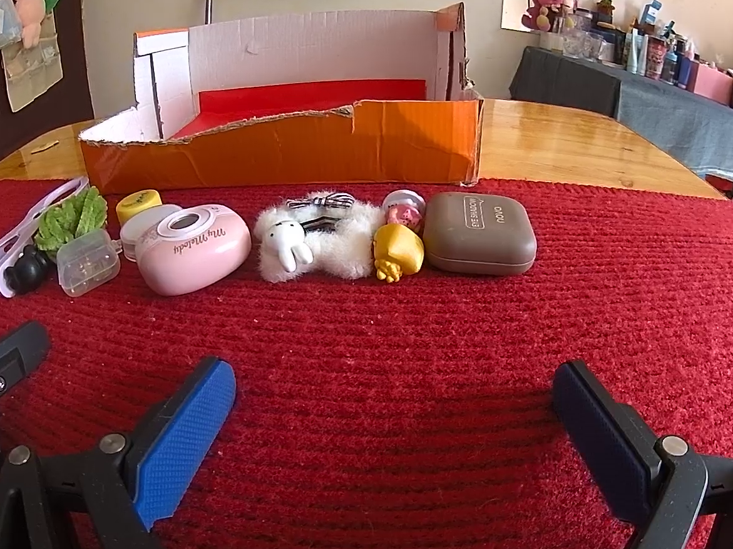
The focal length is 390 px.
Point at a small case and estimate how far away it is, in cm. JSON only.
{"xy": [482, 234], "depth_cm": 15.4}
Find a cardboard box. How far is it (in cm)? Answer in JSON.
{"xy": [260, 102], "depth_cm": 38.2}
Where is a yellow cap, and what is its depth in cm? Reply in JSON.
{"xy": [142, 201], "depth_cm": 18.7}
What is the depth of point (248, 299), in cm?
14.2
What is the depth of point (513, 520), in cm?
7.5
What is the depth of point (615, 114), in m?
0.688
